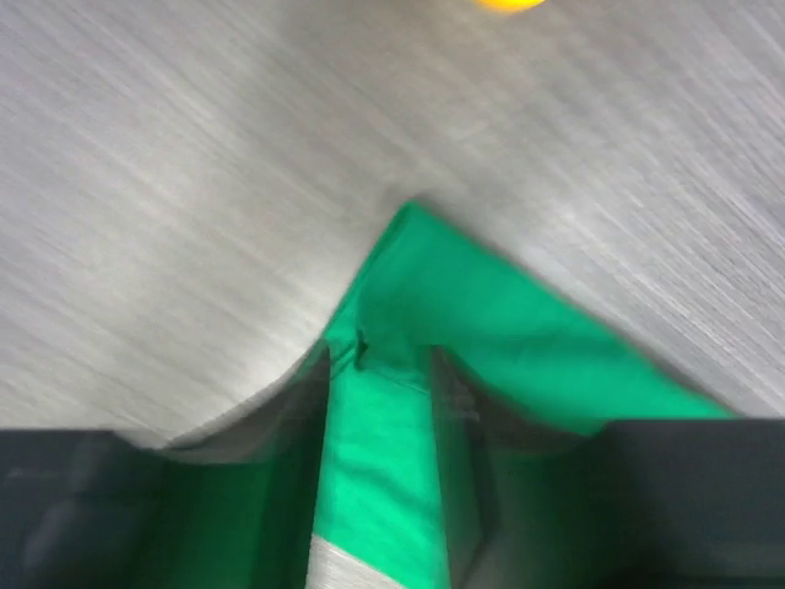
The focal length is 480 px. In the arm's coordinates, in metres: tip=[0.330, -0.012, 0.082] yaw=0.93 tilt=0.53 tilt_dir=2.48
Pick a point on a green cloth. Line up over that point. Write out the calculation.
Green cloth: pixel (380, 454)
Spot straight below the gripper: (381, 286)
Offset right in the picture ≈ -0.001 m
Offset up in the picture ≈ -0.093 m
Picture right, in the arm's axes = (cos(yaw), sin(yaw)) = (cos(0.93), sin(0.93)) = (0.598, 0.802)
Picture up, in the arm's axes = (-sin(yaw), cos(yaw)) = (-0.802, 0.598)
Move = offset right × picture right + offset up × picture up = -0.001 × (0.598, 0.802) + (-0.093) × (-0.802, 0.598) = (0.074, -0.056) m
Target = tip + move = (0.330, -0.012) + (0.074, -0.056) = (0.404, -0.068) m
Distance to move = √(0.074² + (-0.056)²) = 0.093 m
Lined up before the move (within 0.02 m)? 0.093 ≥ 0.02, so no
